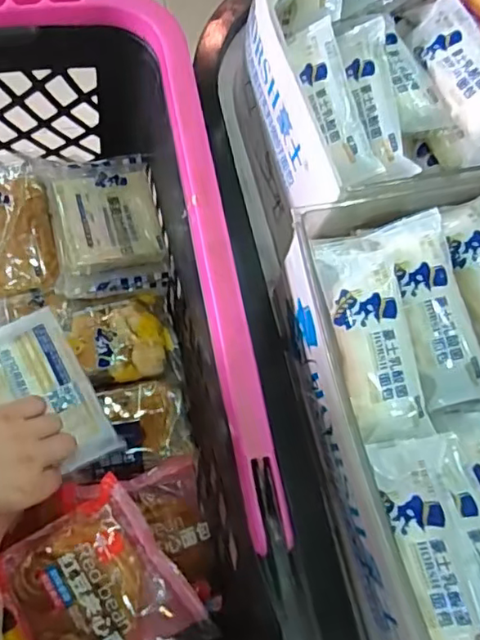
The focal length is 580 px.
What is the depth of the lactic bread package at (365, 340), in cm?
35.0
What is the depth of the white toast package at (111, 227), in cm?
58.0
